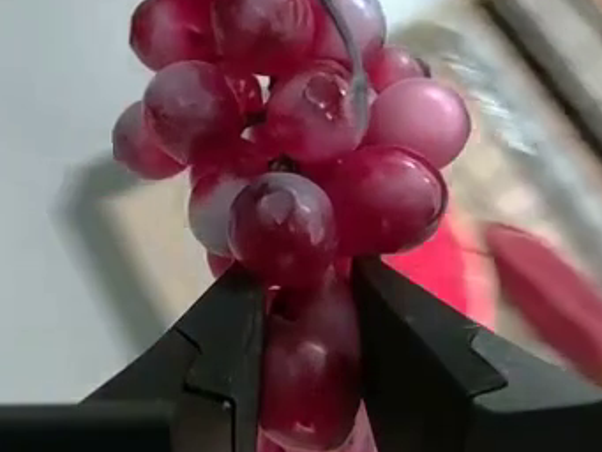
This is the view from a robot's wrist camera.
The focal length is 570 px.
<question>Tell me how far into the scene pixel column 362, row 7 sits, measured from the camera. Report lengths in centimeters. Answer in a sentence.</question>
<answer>I'd estimate 11.9 centimeters.</answer>
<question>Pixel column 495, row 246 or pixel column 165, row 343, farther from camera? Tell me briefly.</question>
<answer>Pixel column 495, row 246.</answer>
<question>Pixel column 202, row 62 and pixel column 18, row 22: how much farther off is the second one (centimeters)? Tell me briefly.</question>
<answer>By about 22.6 centimeters.</answer>
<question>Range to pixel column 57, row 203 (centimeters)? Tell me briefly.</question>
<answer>About 31.8 centimeters.</answer>
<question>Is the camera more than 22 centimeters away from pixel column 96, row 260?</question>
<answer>yes</answer>
